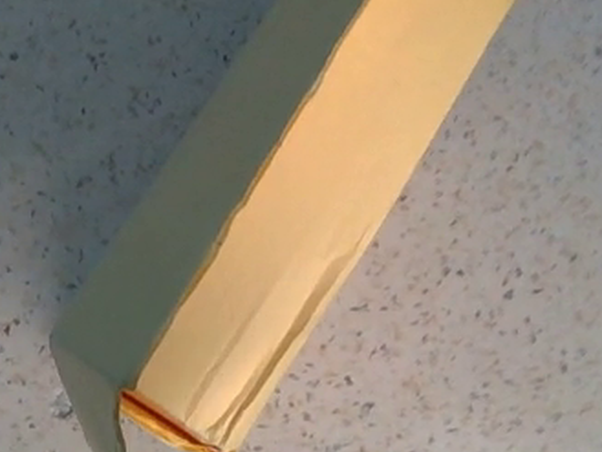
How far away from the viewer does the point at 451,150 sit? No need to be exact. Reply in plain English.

Roughly 29 centimeters.

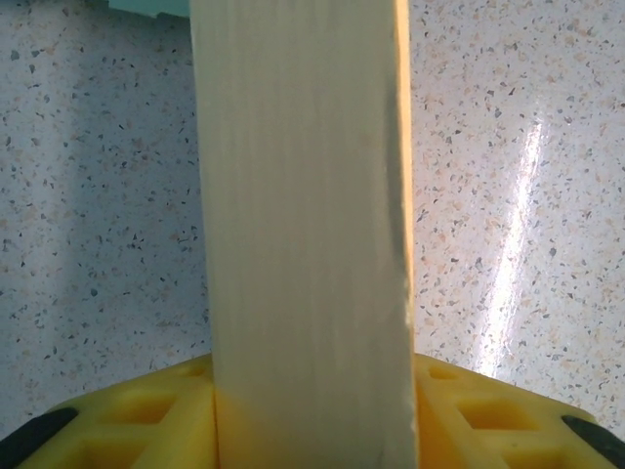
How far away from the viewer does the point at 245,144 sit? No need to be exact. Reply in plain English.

Roughly 7 centimeters.

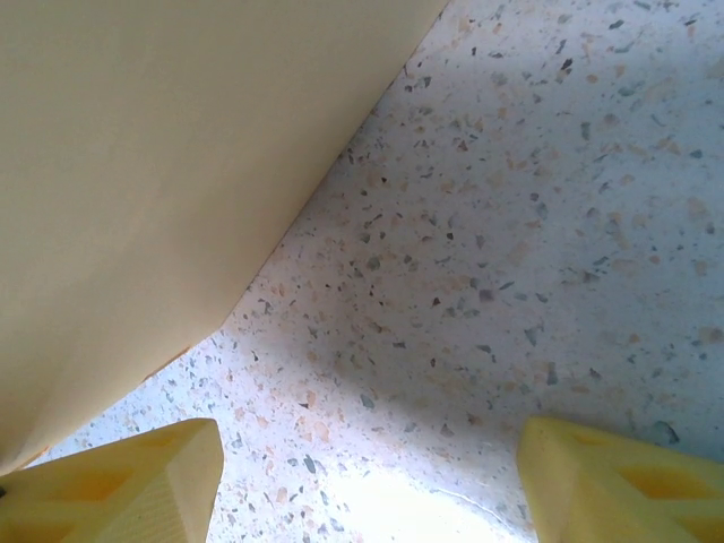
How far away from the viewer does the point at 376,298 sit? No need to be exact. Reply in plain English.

Roughly 11 centimeters.

